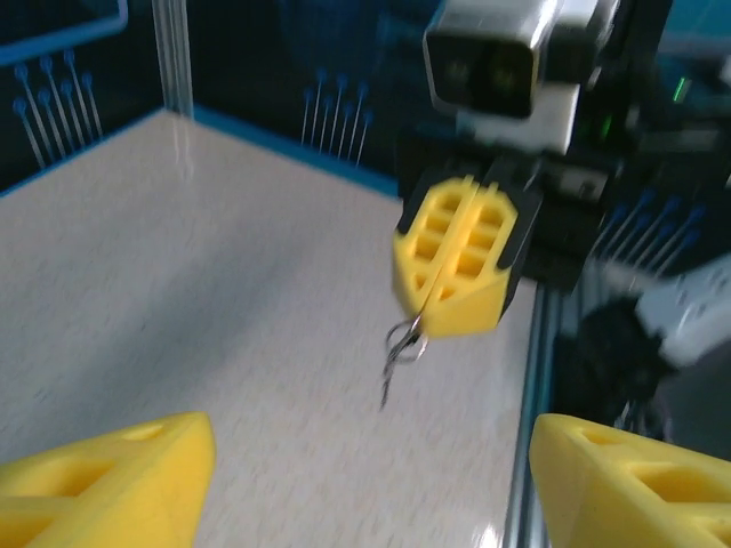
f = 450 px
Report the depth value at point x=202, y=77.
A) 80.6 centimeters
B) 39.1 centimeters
A)
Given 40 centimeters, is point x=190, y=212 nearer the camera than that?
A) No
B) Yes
A)
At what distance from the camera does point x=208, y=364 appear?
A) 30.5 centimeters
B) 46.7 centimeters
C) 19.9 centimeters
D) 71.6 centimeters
B)
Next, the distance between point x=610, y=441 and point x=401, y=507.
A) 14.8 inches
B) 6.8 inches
A)
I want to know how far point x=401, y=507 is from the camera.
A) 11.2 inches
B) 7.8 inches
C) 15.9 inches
C)
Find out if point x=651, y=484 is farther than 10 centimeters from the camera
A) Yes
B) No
B)
